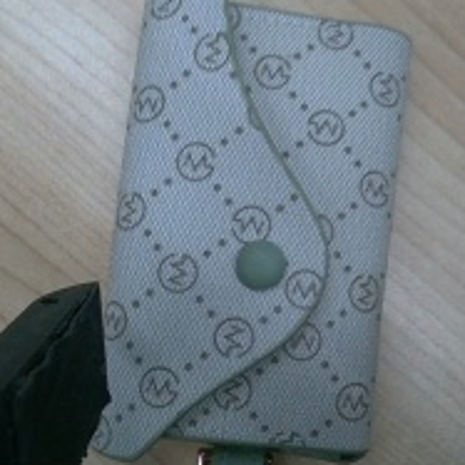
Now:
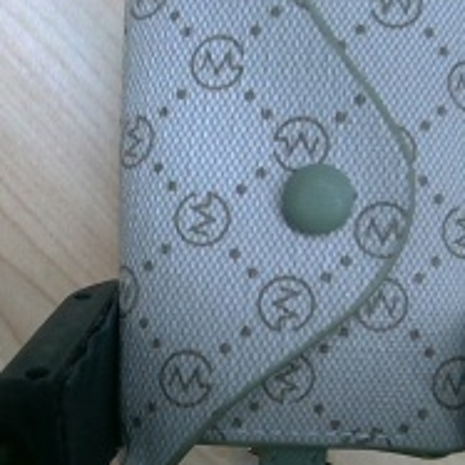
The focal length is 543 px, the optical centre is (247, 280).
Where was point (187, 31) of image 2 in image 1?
moved
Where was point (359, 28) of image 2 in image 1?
moved
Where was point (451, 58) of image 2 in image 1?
moved
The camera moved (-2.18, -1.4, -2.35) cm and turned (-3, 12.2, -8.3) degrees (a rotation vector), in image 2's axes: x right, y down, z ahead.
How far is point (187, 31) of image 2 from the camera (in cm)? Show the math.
Match in image 1: it moved, so can't triangulate
Estimated depth ≈ 8.1 cm
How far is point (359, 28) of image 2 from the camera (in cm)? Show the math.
Match in image 1: it moved, so can't triangulate
Estimated depth ≈ 8.0 cm
